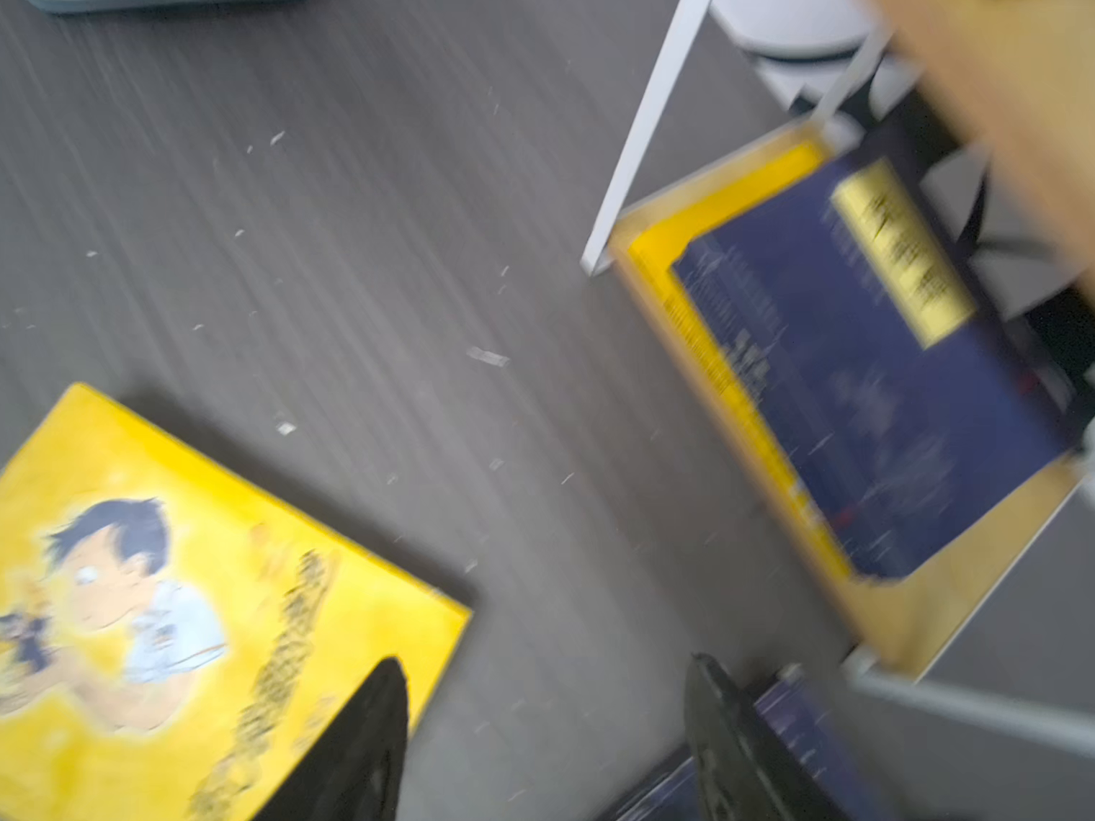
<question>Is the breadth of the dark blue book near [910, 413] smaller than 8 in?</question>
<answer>Yes.</answer>
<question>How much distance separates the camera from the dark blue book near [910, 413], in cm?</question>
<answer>Approximately 24.4 cm.</answer>
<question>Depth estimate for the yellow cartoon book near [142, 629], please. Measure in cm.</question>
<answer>Approximately 22.0 cm.</answer>
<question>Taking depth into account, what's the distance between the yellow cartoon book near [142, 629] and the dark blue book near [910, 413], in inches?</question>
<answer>Approximately 14.9 in.</answer>
